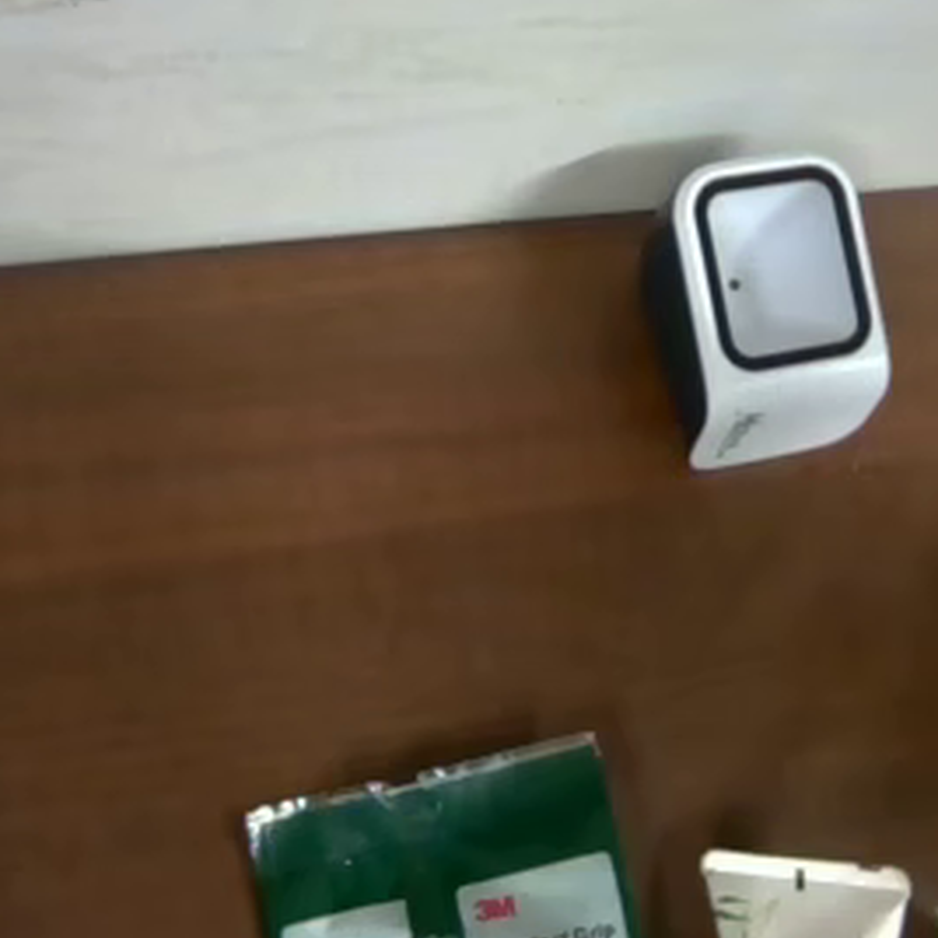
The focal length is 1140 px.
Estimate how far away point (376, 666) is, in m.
0.49
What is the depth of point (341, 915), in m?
0.44
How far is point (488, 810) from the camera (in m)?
0.45
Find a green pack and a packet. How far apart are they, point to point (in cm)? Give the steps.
Green pack: at (439, 883), depth: about 43.7 cm
Packet: at (806, 911), depth: about 42.8 cm
Gap in the image plane: about 14.0 cm
Depth gap = 43.7 - 42.8 = 0.9 cm
Distance = sqrt(gap in the image plane^2 + depth gap^2) = sqrt(14.0^2 + 0.9^2) = 14.0 cm
